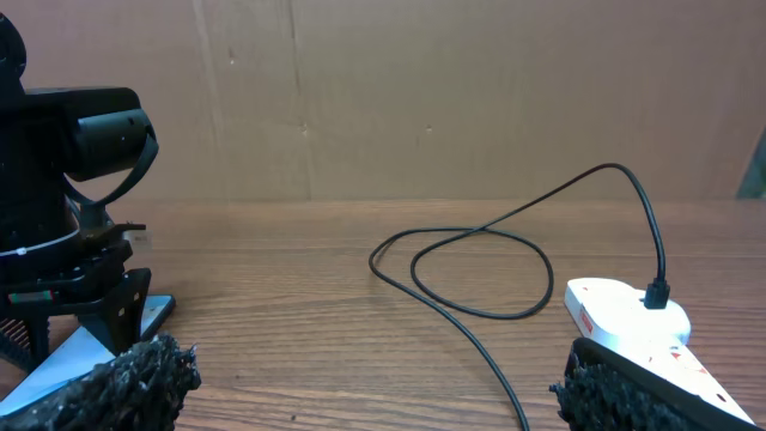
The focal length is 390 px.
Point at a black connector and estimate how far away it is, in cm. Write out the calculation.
Pixel: (658, 289)
Opposite edges: (655, 308), (658, 279)
Apparent span = √((658 - 655)² + (308 - 279)²) = 29 px
Actual span ≈ 2.2 cm
Depth = focal length · actual span / apparent span = 390 · 2.2 / 29 = 29.6 cm
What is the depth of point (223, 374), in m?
0.324
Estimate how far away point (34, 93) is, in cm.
25.7
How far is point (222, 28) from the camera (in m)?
0.551
